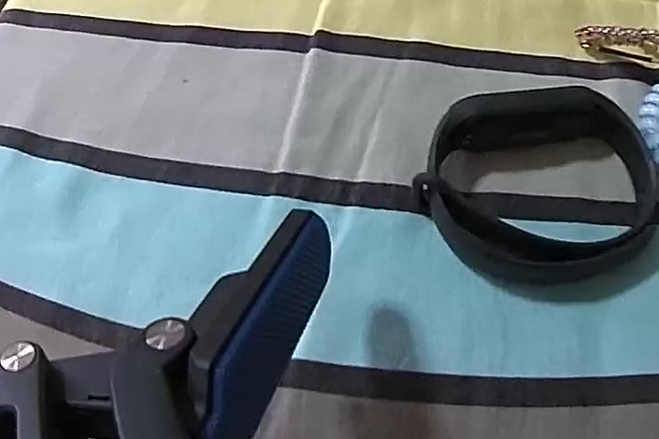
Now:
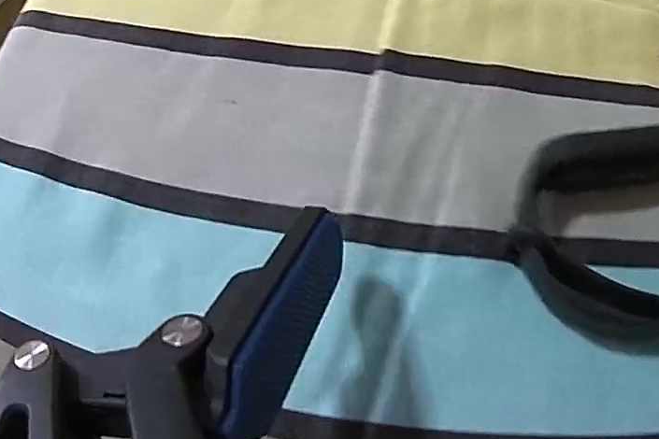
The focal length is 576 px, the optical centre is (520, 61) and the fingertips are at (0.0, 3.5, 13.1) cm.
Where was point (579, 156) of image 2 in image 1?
[480, 115]
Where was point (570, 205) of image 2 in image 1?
[480, 164]
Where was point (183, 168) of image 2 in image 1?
[140, 138]
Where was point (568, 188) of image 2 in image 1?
[476, 147]
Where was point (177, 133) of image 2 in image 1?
[135, 109]
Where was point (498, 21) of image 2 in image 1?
[421, 4]
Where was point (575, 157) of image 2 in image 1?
[476, 116]
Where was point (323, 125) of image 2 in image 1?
[261, 97]
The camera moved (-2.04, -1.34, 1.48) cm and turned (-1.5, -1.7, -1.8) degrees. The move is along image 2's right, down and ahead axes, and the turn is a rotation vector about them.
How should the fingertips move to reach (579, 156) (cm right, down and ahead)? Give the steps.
In image 1: (480, 115)
Lens distortion: small
Corrected for the turn = (480, 115) rotated by (1.5, 1.7, 1.8) degrees = (496, 99)
Disparity in x = 496 − 579 = -83 px
Pixels from centre = 496 − 520 = -24 px
Depth = (focal length × move right − pixels from centre × move ahead) / disparity = (576 × (-2.04) − (-24) × 1.48) / (-83) = (-1175.04 − (-35.52)) / (-83) = -1139.52 / (-83) = 13.7 cm
Right of the camera = (x − centre x) × depth / focal length = (579 − 520) × 13.7 / 576 = 1.4 cm
Down from the camera = (y − centre y) × depth / focal length = (156 − 61) × 13.7 / 576 = 2.3 cm
From the fingertips = (right, down, depth) − fingertips = (1.4, 2.3, 13.7) − (0.0, 3.5, 13.1) = (1.4, -1.2, 0.6) cm
Between the fingers? maybe
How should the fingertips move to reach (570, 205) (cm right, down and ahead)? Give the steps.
In image 1: (480, 164)
Lens distortion: small
Corrected for the turn = (480, 164) rotated by (1.5, 1.7, 1.8) degrees = (494, 147)
Disparity in x = 494 − 570 = -76 px
Pixels from centre = 494 − 520 = -26 px
Depth = (focal length × move right − pixels from centre × move ahead) / disparity = (576 × (-2.04) − (-26) × 1.48) / (-76) = (-1175.04 − (-38.48)) / (-76) = -1136.56 / (-76) = 15.0 cm
Right of the camera ≈ 1.3 cm
Down from the camera ≈ 3.9 cm
From the fingertips = (right, down, depth) − fingertips = (1.3, 3.9, 15.0) − (0.0, 3.5, 13.1) = (1.3, 0.4, 1.9) cm
Between the fingers? no
